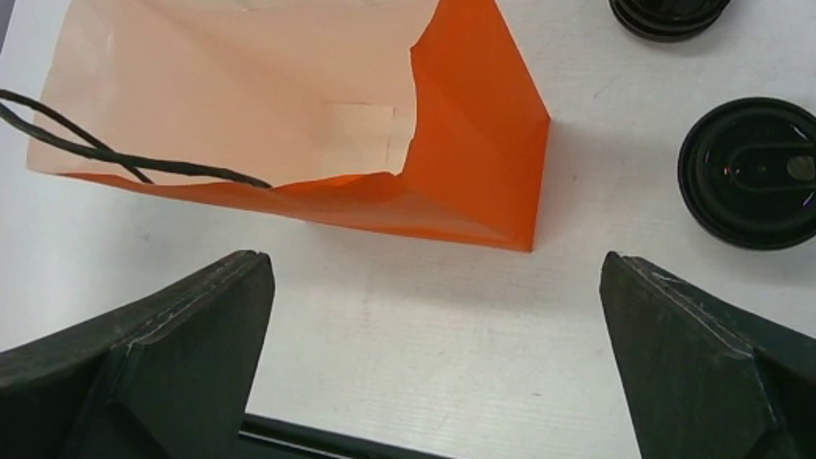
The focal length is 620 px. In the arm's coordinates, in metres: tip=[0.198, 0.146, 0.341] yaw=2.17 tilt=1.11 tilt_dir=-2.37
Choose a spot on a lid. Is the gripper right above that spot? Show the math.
Lid: pixel (760, 162)
Spot straight below the gripper: (579, 274)
Error right in the picture ≈ 0.113 m
Error up in the picture ≈ 0.057 m
Picture right, in the arm's axes = (cos(yaw), sin(yaw)) = (cos(2.17), sin(2.17)) = (-0.564, 0.826)
Picture up, in the arm's axes = (-sin(yaw), cos(yaw)) = (-0.826, -0.564)
Move = error right · picture right + error up · picture up = 0.113 · (-0.564, 0.826) + 0.057 · (-0.826, -0.564) = (-0.111, 0.061) m
Goal = tip + move = (0.198, 0.146) + (-0.111, 0.061) = (0.087, 0.207) m
Distance to move = √((-0.111)² + 0.061²) = 0.127 m
Lined up (within 0.02 m)? 0.127 ≥ 0.02, so no
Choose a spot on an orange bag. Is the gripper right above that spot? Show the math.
Orange bag: pixel (362, 90)
Spot straight below the gripper: (579, 274)
Error right in the picture ≈ -0.159 m
Error up in the picture ≈ 0.146 m
Picture right, in the arm's axes = (cos(yaw), sin(yaw)) = (cos(2.17), sin(2.17)) = (-0.564, 0.826)
Picture up, in the arm's axes = (-sin(yaw), cos(yaw)) = (-0.826, -0.564)
Move = error right · picture right + error up · picture up = -0.159 · (-0.564, 0.826) + 0.146 · (-0.826, -0.564) = (-0.031, -0.214) m
Goal = tip + move = (0.198, 0.146) + (-0.031, -0.214) = (0.167, -0.068) m
Distance to move = √((-0.031)² + (-0.214)²) = 0.216 m
Lined up (within 0.02 m)? 0.216 ≥ 0.02, so no
